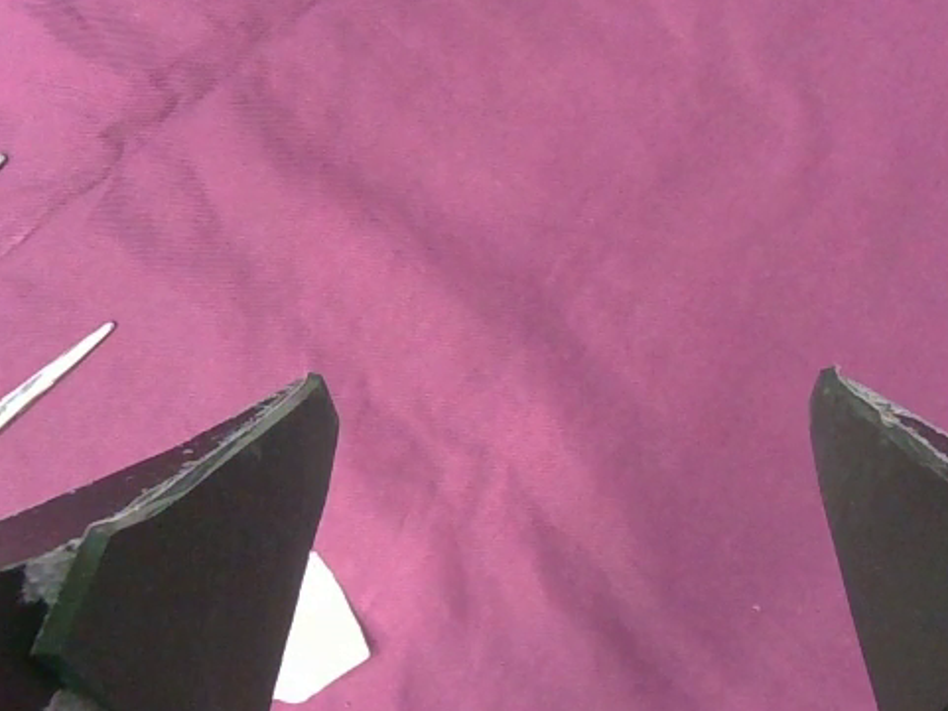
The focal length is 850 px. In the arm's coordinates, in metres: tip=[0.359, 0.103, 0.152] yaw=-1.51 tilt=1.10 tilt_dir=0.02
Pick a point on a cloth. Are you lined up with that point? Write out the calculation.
Cloth: at (592, 129)
Spot straight below the gripper: (547, 438)
Error right in the picture ≈ 0.016 m
Error up in the picture ≈ 0.109 m
Picture right, in the arm's axes = (cos(yaw), sin(yaw)) = (cos(-1.51), sin(-1.51)) = (0.061, -0.998)
Picture up, in the arm's axes = (-sin(yaw), cos(yaw)) = (0.998, 0.061)
Move = error right × picture right + error up × picture up = 0.016 × (0.061, -0.998) + 0.109 × (0.998, 0.061) = (0.110, -0.009) m
Goal = tip + move = (0.359, 0.103) + (0.110, -0.009) = (0.469, 0.094) m
Distance to move = √(0.110² + (-0.009)²) = 0.110 m
Lined up (within 0.02 m)? 0.110 ≥ 0.02, so no
